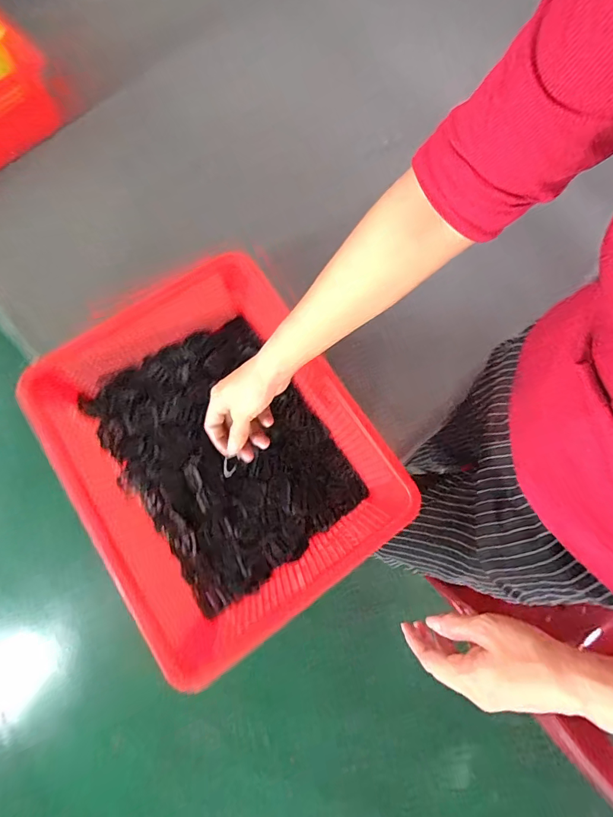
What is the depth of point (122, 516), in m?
0.438
